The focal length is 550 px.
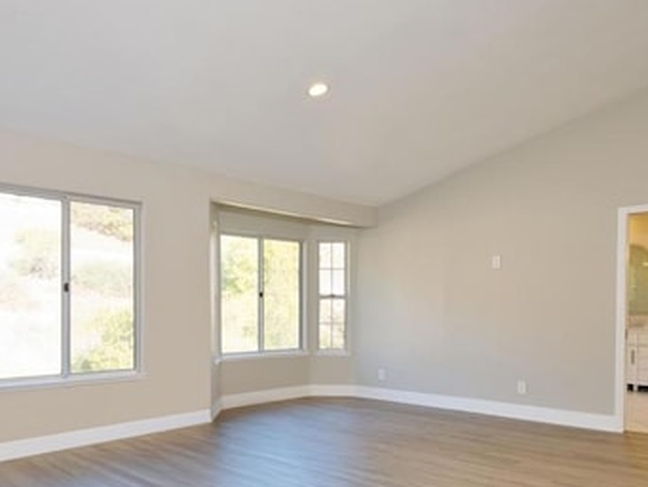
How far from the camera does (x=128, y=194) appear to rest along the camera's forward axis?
4840mm

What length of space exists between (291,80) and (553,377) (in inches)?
164

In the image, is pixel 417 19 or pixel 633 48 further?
pixel 633 48

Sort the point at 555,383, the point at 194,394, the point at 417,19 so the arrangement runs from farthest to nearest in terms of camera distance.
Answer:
the point at 555,383
the point at 194,394
the point at 417,19

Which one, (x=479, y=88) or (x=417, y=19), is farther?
(x=479, y=88)

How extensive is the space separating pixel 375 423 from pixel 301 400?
148 cm

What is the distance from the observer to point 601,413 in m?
5.91

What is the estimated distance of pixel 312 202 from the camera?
6.63 metres

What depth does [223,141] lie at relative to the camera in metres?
5.02

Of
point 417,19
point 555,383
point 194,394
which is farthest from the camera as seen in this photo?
point 555,383

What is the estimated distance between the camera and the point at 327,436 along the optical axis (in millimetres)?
5101

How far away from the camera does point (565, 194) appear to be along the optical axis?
20.9 feet

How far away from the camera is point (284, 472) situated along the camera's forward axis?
3910 mm

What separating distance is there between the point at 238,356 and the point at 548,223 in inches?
146

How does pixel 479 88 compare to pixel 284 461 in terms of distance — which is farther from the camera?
pixel 479 88

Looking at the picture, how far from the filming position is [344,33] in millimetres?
3980

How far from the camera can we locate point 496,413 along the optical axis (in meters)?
6.46

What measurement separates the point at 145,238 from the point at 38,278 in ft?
3.38

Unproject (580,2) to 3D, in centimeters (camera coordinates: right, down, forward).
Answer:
(172, -164, 445)

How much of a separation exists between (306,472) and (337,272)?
3.94 m

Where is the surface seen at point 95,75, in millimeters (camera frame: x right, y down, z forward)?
(-1576, -1147, 3696)

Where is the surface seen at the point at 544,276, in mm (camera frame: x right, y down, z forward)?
(2266, 395, 6381)

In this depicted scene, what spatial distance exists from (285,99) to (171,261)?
1813 millimetres
